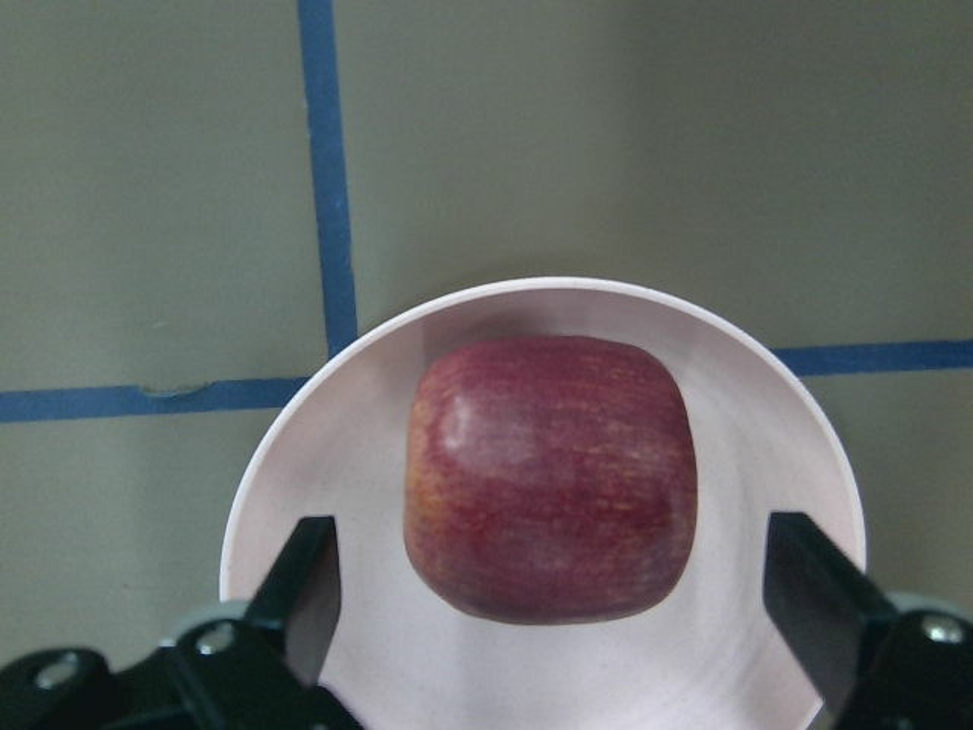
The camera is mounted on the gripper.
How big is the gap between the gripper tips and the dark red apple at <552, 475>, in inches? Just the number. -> 0.6
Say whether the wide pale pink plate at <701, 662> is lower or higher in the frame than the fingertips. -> Lower.
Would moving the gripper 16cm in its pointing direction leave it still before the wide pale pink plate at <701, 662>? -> No.
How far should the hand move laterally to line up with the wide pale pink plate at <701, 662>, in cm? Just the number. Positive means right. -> 5.8
